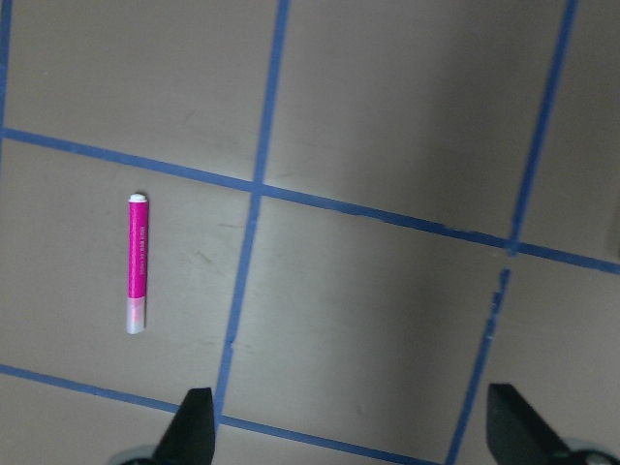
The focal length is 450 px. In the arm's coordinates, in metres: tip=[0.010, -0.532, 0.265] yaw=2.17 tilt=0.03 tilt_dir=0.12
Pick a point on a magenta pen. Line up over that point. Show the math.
Magenta pen: pixel (139, 203)
Spot straight below the gripper: (331, 256)
Offset right in the image ≈ -0.176 m
Offset up in the image ≈ 0.054 m
Image right, in the arm's axes = (cos(yaw), sin(yaw)) = (cos(2.17), sin(2.17)) = (-0.564, 0.826)
Image up, in the arm's axes = (-sin(yaw), cos(yaw)) = (-0.826, -0.564)
Move = offset right · image right + offset up · image up = -0.176 · (-0.564, 0.826) + 0.054 · (-0.826, -0.564) = (0.055, -0.176) m
Goal = tip + move = (0.010, -0.532) + (0.055, -0.176) = (0.065, -0.708) m
Distance to move = √(0.055² + (-0.176)²) = 0.184 m
Lined up already (within 0.02 m)? 0.184 ≥ 0.02, so no
